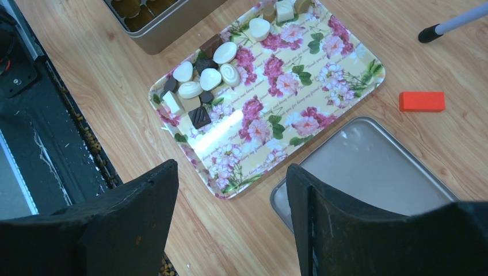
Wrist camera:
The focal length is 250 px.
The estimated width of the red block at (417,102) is 2.7 cm.
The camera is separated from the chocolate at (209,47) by 37.2 cm.
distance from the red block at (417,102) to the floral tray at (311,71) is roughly 14.6 cm
